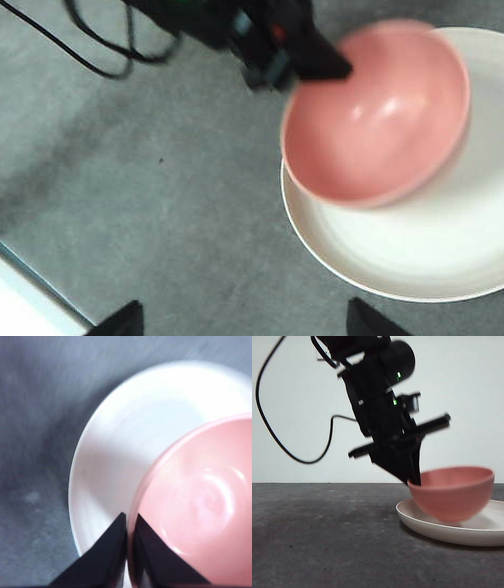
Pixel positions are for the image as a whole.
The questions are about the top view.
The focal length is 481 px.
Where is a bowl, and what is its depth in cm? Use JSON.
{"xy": [375, 116], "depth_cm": 33.9}
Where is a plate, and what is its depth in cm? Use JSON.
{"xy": [491, 223], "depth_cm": 31.3}
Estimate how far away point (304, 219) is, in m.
0.355
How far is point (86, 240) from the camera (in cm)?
45.8
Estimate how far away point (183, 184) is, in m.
0.435
